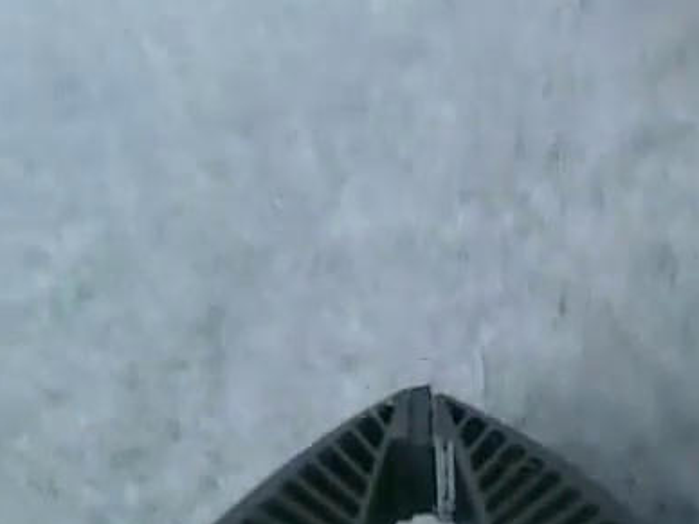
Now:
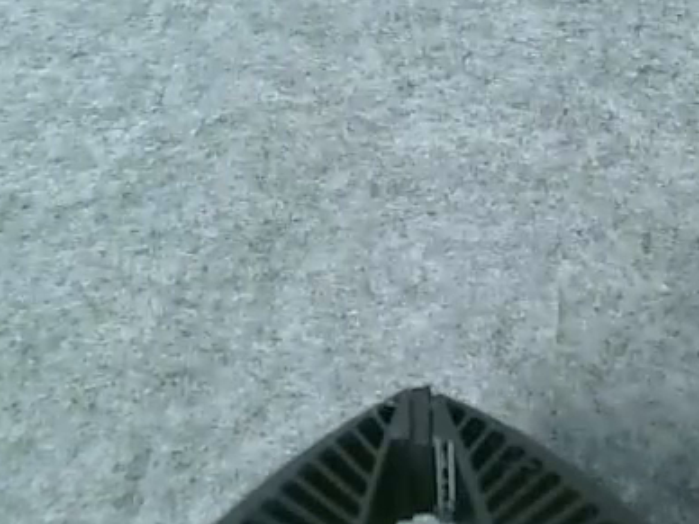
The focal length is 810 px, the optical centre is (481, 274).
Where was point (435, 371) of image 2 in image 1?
hidden
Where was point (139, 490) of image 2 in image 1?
out of view
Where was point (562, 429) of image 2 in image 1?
hidden
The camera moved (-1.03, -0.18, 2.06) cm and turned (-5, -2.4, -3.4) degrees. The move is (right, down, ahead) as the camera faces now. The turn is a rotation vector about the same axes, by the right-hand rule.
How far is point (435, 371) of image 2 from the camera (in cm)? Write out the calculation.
In image 1: hidden, so can't triangulate
Depth by eye ≈ 19.7 cm
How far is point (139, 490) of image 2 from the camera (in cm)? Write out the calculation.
In image 1: out of view, so can't triangulate
Depth by eye ≈ 18.4 cm
